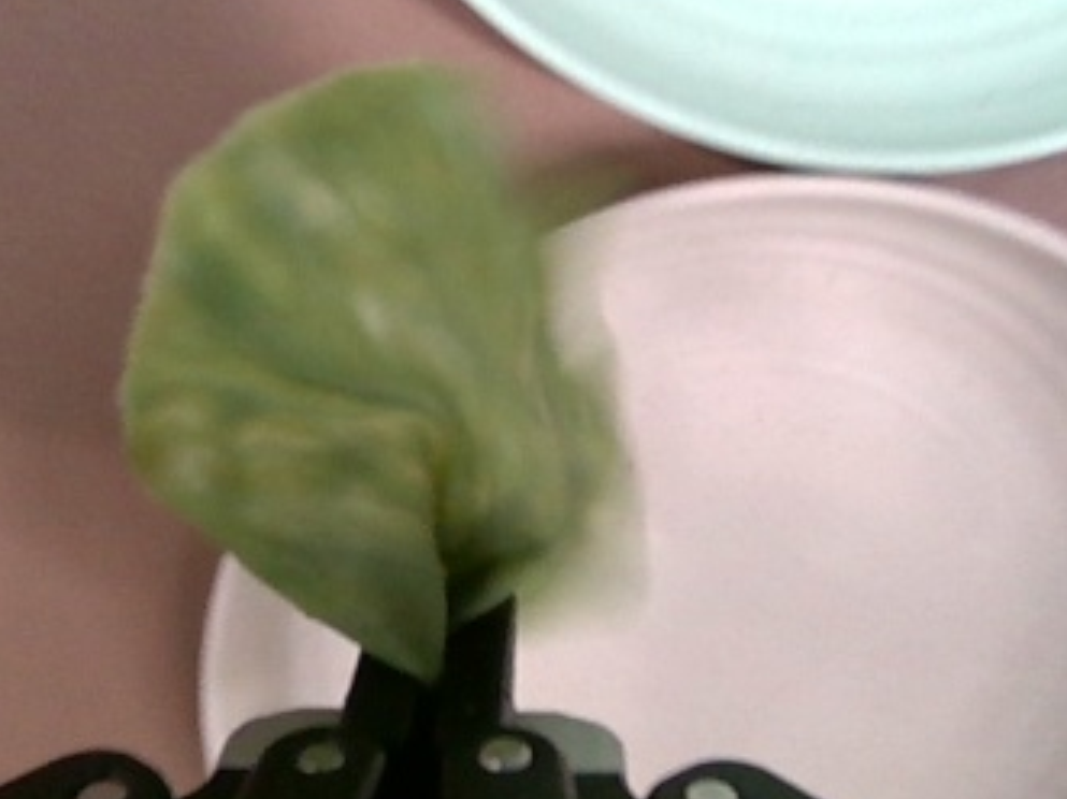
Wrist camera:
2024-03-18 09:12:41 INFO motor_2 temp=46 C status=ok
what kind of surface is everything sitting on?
it's a plain brownish-pink surface, maybe a tabletop.

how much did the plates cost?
can't tell from the photo

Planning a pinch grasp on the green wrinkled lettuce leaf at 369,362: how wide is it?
I'd estimate 6.1 centimeters.

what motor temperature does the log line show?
46 C

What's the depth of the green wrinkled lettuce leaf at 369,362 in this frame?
Depth: 14.2 centimeters.

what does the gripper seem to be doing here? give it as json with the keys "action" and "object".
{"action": "holding over or moving near a plate", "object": "green leafy thing"}

